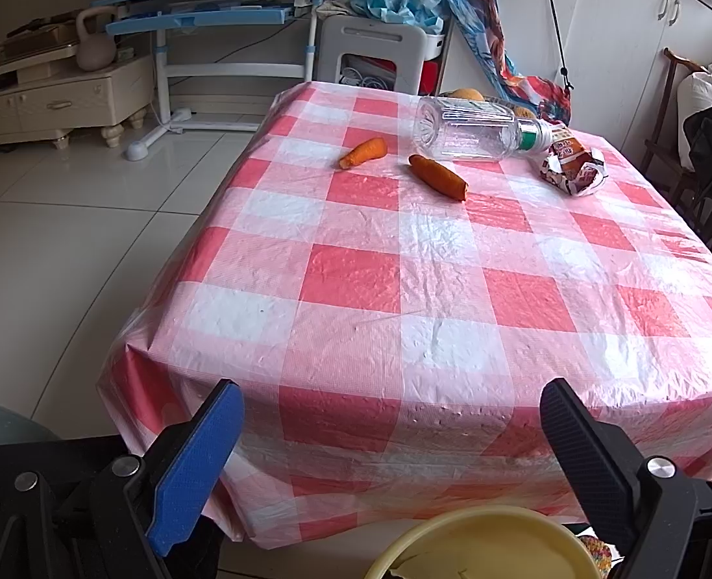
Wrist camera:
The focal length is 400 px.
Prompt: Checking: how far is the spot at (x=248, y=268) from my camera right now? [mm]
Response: Estimated at 231 mm.

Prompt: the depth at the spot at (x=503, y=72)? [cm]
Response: About 109.6 cm from the camera.

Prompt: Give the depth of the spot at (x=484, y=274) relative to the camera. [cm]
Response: I'd estimate 25.4 cm.

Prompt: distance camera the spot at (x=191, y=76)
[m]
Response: It's roughly 1.391 m from the lens.

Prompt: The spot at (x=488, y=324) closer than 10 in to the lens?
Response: yes

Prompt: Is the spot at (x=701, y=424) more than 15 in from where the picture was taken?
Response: no

